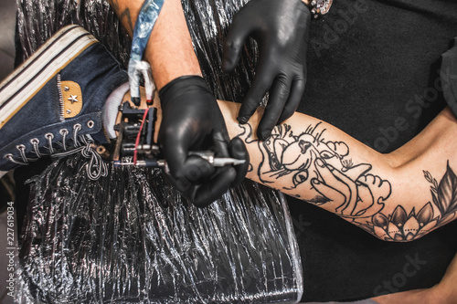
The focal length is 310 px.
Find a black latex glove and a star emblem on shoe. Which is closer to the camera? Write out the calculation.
Black latex glove: pixel (195, 136), depth ≈ 39.6 cm
Star emblem on shoe: pixel (70, 98), depth ≈ 46.8 cm
Depths: 39.6 < 46.8
Closer: black latex glove
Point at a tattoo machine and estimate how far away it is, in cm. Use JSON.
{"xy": [145, 144], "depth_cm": 35.9}
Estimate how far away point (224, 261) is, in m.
0.512
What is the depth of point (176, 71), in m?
0.447
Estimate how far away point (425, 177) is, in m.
0.485
